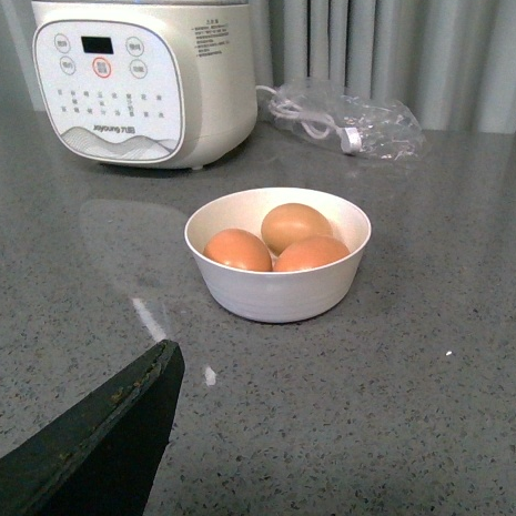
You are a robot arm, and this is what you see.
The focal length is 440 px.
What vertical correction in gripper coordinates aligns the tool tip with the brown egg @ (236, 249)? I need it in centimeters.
6.2 down
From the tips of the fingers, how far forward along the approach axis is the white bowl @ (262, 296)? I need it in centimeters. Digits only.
12.9
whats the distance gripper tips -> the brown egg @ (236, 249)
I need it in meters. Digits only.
0.180
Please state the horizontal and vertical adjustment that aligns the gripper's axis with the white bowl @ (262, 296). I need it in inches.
1.6 to the left, 3.0 down
